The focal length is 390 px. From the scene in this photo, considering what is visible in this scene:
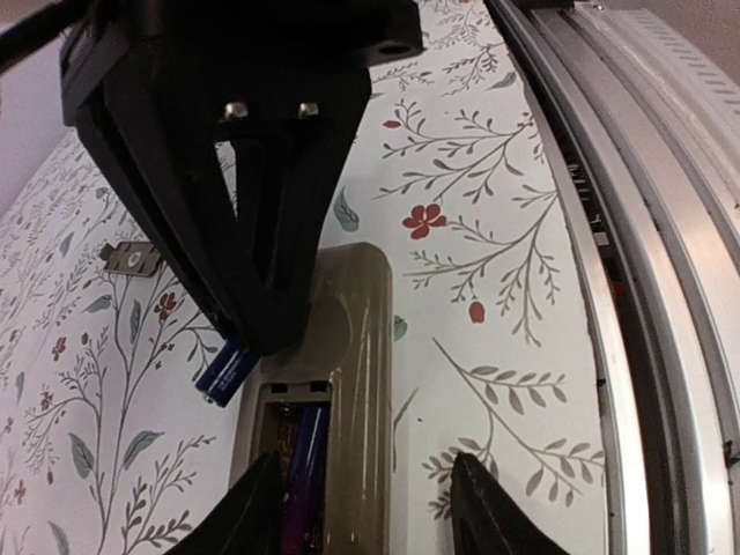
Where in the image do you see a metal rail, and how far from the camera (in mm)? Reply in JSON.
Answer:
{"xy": [648, 289], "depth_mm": 117}

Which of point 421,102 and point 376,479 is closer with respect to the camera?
point 376,479

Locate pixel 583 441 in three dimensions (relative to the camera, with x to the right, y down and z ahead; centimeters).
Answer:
(6.2, 4.9, 9.5)

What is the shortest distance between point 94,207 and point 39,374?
0.530 ft

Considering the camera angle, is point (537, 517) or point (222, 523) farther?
point (537, 517)

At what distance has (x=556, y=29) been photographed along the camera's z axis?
237 mm

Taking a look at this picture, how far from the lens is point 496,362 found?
11.8 cm

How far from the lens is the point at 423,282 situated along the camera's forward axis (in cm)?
14.4

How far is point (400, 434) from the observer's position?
11.4cm

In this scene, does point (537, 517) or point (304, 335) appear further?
point (304, 335)

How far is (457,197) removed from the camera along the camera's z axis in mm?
164

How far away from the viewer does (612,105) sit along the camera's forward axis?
17.1 centimetres

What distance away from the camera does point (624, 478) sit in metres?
0.089

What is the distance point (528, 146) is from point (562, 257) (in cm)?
6.7

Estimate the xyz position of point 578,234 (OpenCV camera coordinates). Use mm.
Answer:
(83, -15, 140)

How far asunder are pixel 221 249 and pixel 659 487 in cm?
14.4

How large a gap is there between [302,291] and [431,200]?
0.083 m

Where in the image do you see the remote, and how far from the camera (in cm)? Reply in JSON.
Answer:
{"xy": [359, 347], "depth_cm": 11.1}

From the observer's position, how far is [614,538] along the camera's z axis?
80 millimetres
